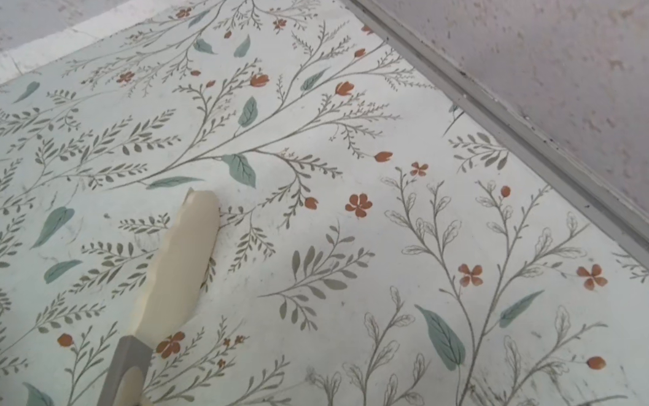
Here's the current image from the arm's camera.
- Report the depth value at the surface at 523,170. I need it in mm.
= 245
- Report the depth value at the surface at 590,395. I need it in mm.
= 173
- Report the depth value at the surface at 352,164. I need it in mm.
= 277
- Report the depth value at the surface at 583,365. I need it in mm.
= 180
